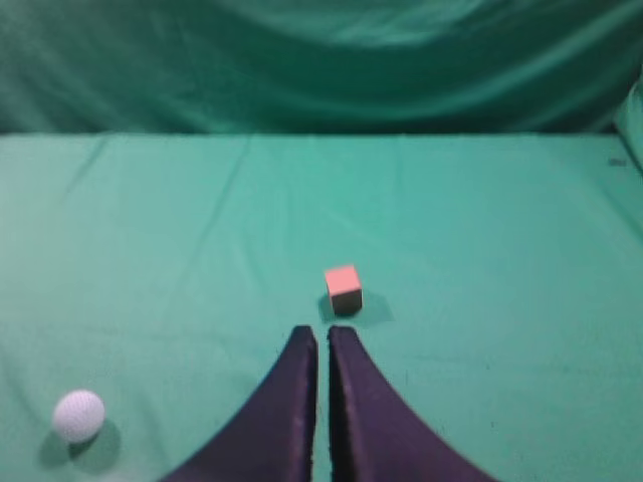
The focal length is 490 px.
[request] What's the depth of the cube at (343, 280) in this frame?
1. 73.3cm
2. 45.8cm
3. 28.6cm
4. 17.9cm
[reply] 2
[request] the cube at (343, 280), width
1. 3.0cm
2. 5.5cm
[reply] 1
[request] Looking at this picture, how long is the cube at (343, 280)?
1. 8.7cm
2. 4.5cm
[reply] 2
